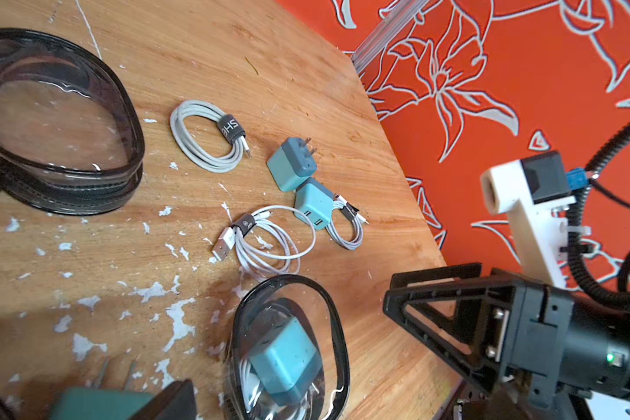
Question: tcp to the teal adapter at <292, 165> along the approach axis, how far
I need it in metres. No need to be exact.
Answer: Approximately 0.25 metres.

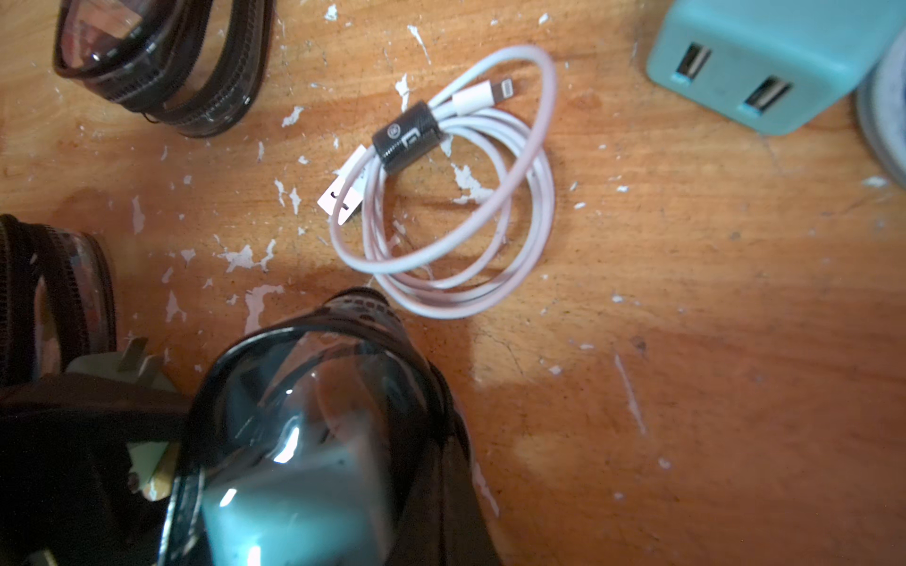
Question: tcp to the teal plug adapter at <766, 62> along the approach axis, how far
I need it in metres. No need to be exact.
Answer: Approximately 0.02 metres.

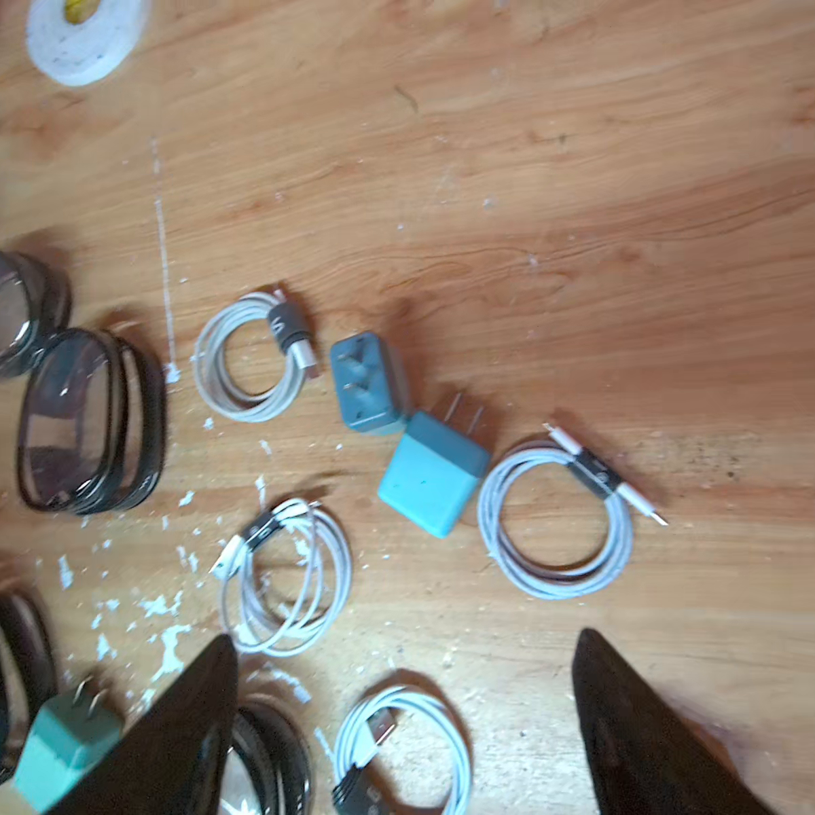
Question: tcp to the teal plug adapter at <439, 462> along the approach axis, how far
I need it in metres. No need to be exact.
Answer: Approximately 0.12 metres.

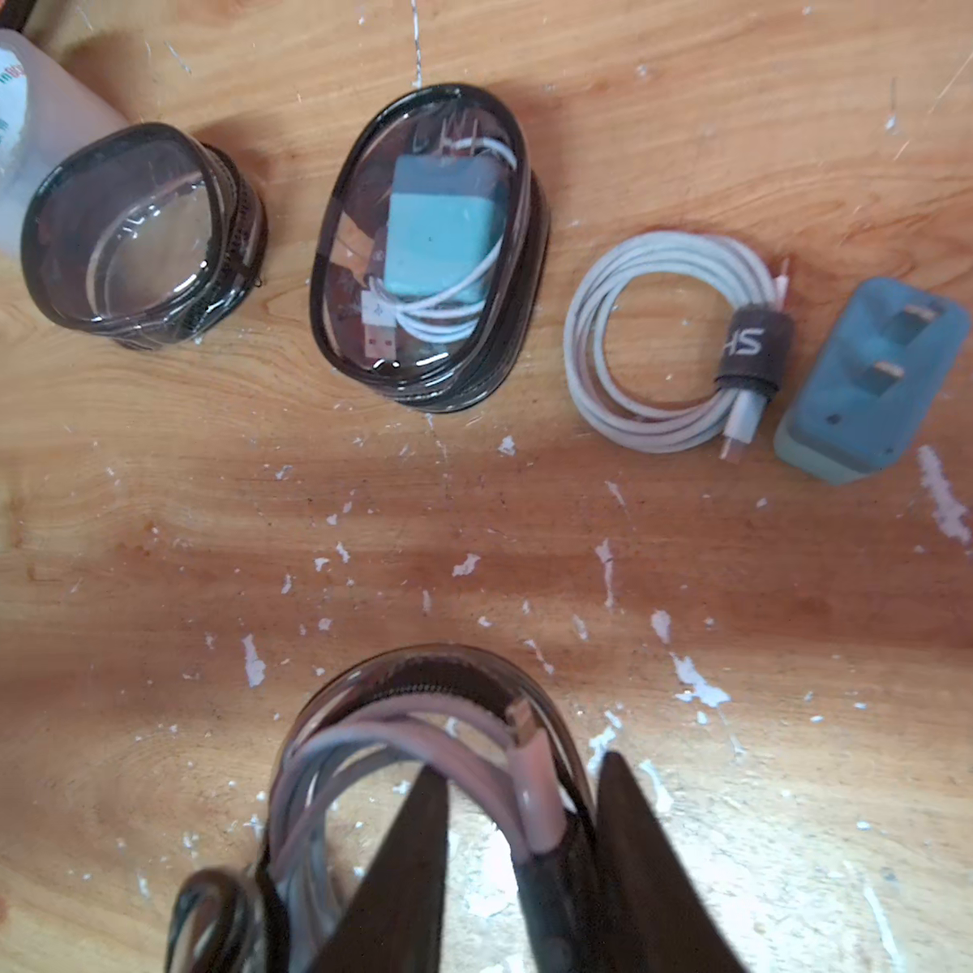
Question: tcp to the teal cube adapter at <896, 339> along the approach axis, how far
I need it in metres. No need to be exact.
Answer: Approximately 0.07 metres.

